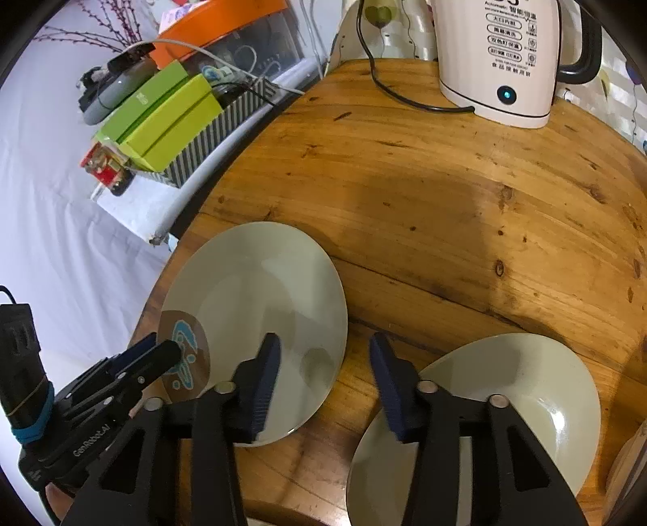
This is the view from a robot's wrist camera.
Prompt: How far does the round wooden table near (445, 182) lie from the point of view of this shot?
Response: 16.1 centimetres.

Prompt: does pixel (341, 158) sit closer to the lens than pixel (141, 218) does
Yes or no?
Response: Yes.

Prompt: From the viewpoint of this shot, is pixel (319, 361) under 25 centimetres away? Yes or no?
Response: Yes.

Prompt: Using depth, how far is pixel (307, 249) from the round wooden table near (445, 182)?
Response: 11.4 centimetres.

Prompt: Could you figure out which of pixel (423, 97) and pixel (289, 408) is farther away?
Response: Pixel (423, 97).

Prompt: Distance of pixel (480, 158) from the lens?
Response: 16.0 centimetres.

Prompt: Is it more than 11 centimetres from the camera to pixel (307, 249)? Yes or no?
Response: Yes.

